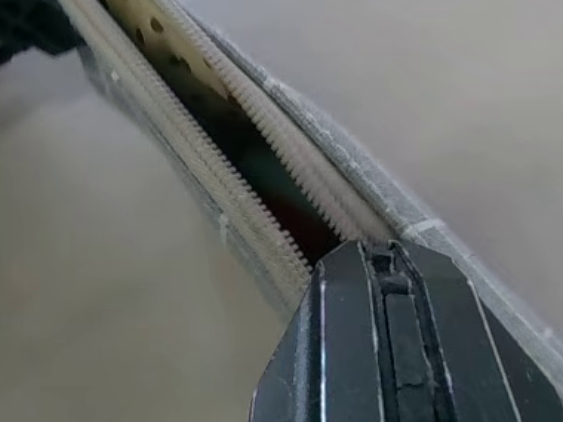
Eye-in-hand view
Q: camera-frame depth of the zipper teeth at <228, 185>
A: About 10.6cm.
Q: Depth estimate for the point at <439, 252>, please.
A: About 8.5cm.
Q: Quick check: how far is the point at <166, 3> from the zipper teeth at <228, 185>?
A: About 5.2cm.
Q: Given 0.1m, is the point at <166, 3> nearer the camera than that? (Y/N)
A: N.
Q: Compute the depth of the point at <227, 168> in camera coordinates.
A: About 11.1cm.
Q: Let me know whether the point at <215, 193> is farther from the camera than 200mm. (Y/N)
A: N.
